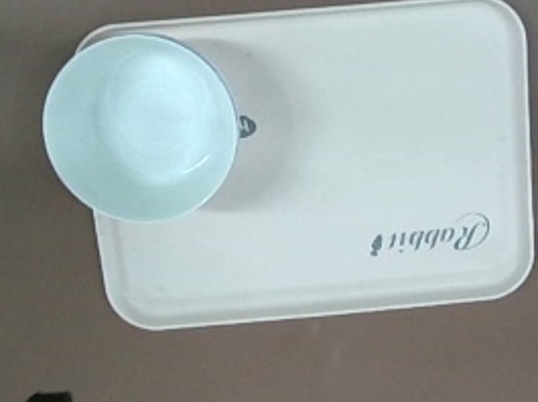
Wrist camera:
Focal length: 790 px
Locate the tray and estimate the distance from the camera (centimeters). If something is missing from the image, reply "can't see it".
(376, 139), 55.0 cm
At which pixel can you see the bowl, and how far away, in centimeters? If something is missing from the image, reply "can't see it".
(137, 126), 52.7 cm
